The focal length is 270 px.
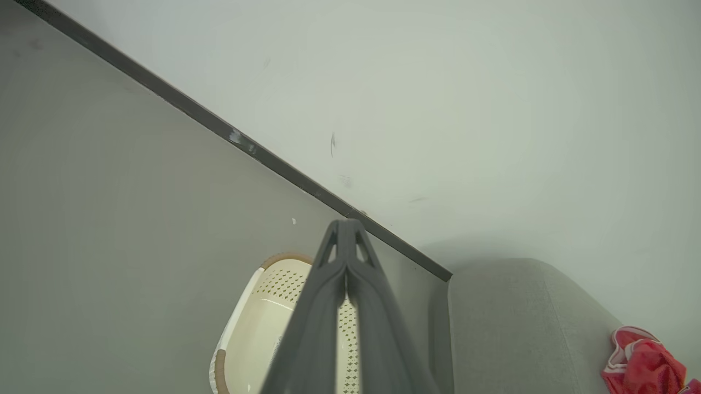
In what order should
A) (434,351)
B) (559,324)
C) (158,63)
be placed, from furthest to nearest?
(434,351) → (158,63) → (559,324)

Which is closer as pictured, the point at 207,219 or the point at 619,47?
the point at 619,47

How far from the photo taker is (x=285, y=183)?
0.765 meters

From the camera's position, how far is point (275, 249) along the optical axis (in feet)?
2.100

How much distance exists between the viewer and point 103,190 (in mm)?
481

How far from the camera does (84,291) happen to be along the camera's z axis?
39.5 centimetres

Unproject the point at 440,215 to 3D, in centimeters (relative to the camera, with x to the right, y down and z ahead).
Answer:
(25.4, 1.8, 76.7)

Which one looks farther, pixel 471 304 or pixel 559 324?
pixel 471 304

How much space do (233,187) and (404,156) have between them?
16.84 inches

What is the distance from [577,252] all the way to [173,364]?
100.7cm

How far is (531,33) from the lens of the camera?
0.420 metres

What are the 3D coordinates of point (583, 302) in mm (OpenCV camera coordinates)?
(502, 204, 554)

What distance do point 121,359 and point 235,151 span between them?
51.2cm

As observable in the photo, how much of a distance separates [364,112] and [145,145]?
1.612ft

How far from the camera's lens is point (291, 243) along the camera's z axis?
677 millimetres

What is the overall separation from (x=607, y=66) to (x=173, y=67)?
2.852ft

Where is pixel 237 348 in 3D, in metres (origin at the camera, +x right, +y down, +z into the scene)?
(-0.205, 0.254, 0.474)

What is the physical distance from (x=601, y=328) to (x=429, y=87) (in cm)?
60.6

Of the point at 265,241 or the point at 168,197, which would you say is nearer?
the point at 168,197

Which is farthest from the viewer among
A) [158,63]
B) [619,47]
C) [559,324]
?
[158,63]

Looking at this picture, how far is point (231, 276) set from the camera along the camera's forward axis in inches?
21.49

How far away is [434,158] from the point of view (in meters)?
0.635

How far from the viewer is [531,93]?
0.487 metres
